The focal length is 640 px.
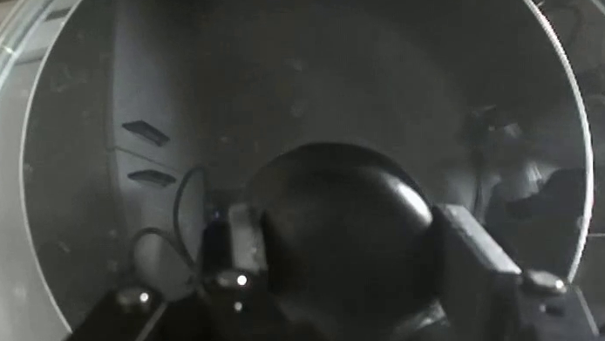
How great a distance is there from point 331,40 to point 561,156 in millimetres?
88

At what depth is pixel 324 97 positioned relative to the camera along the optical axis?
9.12 inches

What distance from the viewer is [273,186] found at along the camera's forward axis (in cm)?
17.4

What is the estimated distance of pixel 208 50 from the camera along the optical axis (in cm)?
23.0

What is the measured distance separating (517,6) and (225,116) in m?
0.11

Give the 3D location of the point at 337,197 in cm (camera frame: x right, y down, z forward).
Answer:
(0.9, 0.7, 17.0)

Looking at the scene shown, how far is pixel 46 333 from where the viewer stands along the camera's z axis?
219 millimetres

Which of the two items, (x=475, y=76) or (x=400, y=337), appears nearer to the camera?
(x=400, y=337)

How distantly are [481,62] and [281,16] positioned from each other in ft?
0.24

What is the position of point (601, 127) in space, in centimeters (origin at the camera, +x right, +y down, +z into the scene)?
(10.4, -1.5, 23.9)

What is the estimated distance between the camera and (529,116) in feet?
0.77

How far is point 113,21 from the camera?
0.22 m

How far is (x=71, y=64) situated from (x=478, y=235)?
0.492 ft

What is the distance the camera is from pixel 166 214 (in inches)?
8.83

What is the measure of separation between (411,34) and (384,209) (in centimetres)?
9.3

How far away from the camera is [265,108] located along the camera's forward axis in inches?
9.06

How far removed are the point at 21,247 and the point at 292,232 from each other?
110 mm

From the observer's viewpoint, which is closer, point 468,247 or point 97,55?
point 468,247

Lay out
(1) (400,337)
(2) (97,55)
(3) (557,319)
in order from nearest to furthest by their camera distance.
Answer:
(3) (557,319)
(1) (400,337)
(2) (97,55)

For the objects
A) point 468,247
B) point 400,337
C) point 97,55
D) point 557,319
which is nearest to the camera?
point 557,319

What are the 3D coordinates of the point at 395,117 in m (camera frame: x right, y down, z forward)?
(0.032, -0.019, 0.234)

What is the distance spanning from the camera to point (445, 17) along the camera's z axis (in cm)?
23.8
